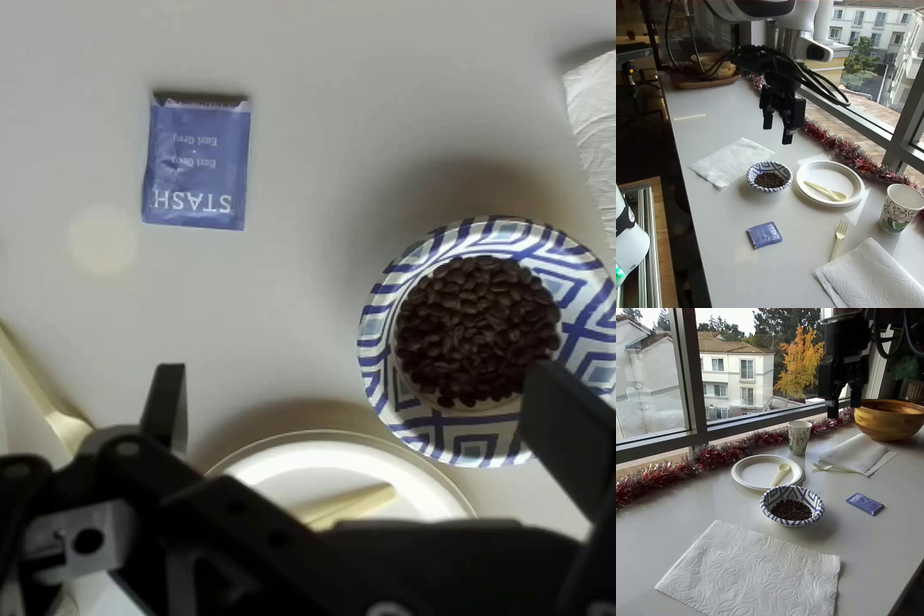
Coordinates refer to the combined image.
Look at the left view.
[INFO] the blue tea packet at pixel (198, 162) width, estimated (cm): 6
